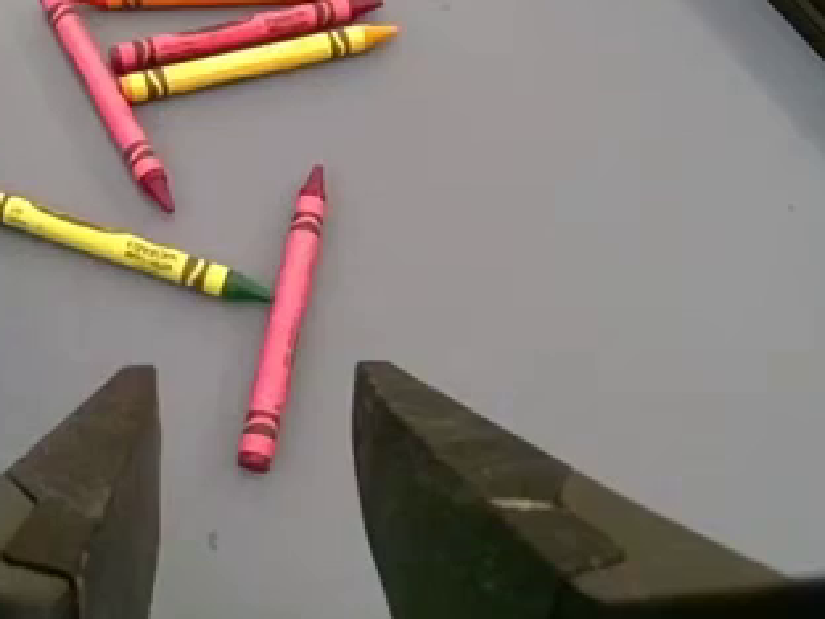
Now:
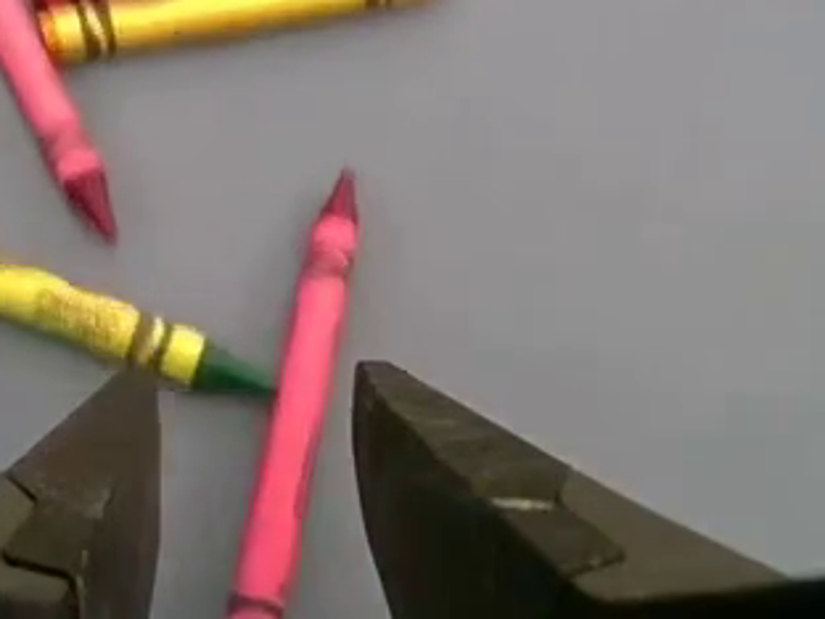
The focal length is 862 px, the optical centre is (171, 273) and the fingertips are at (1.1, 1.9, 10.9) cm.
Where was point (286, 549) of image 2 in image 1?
[281, 385]
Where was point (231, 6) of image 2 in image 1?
[242, 62]
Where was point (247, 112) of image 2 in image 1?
[254, 130]
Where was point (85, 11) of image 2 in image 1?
[148, 72]
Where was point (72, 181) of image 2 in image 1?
[144, 177]
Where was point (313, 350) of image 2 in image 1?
[296, 274]
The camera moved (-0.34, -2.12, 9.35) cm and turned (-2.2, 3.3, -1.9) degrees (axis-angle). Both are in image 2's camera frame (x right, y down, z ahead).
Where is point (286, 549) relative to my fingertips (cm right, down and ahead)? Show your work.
In image 1: (281, 385)
Lens distortion: small
With the camera's turn undone = (281, 385) rotated by (2.2, -3.3, 1.9) degrees = (227, 354)
Disparity in y = 354 - 549 = -195 px
Pixels from centre = 354 - 273 = 81 px
Depth = (focal length * move down - pixels from centre * move ahead) / disparity = (862 * (-2.12) - 81 * 9.35) / (-195) = (-1827.44 - 757.35) / (-195) = -2584.79 / (-195) = 13.3 cm
Right of the camera = (x - centre x) * depth / focal length = (286 - 171) * 13.3 / 862 = 1.8 cm
Down from the camera = (y - centre y) * depth / focal length = (549 - 273) * 13.3 / 862 = 4.3 cm
From the fingertips = (right, down, depth) - fingertips = (1.8, 4.3, 13.3) - (1.1, 1.9, 10.9) = (0.7, 2.4, 2.4) cm
Between the fingers? no
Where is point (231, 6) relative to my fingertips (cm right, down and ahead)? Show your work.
In image 1: (242, 62)
Lens distortion: small
With the camera's turn undone = (242, 62) rotated by (2.2, -3.3, 1.9) degrees = (200, 29)
Disparity in x = 200 - 231 = -31 px
Pixels from centre = 200 - 171 = 29 px
Depth = (focal length * move right - pixels from centre * move ahead) / disparity = (862 * (-0.34) - 29 * 9.35) / (-31) = (-293.08 - 271.15) / (-31) = -564.23 / (-31) = 18.2 cm
Right of the camera = (x - centre x) * depth / focal length = (231 - 171) * 18.2 / 862 = 1.3 cm
Down from the camera = (y - centre y) * depth / focal length = (6 - 273) * 18.2 / 862 = -5.6 cm
From the fingertips = (right, down, depth) - fingertips = (1.3, -5.6, 18.2) - (1.1, 1.9, 10.9) = (0.2, -7.5, 7.3) cm
Between the fingers? no
